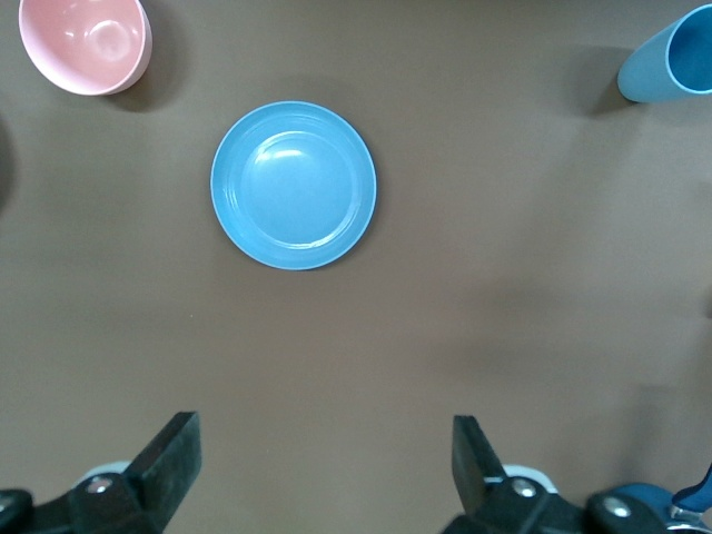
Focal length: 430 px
Operator: Is the blue plate @ x=294, y=184 within a radius of 30 cm around the gripper fingertips?
Robot: No.
